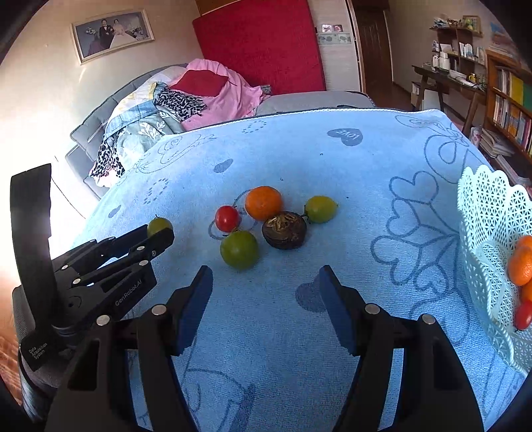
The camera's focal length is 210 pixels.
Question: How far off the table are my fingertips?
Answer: 43 millimeters

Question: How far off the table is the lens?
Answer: 159 millimeters

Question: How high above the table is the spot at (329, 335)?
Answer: 0 millimeters

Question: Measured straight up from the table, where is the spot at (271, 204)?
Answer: 21 millimeters

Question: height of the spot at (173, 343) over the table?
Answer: 92 millimeters

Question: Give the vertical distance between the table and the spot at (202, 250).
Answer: 0 millimeters

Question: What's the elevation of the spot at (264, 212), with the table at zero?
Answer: 16 millimeters

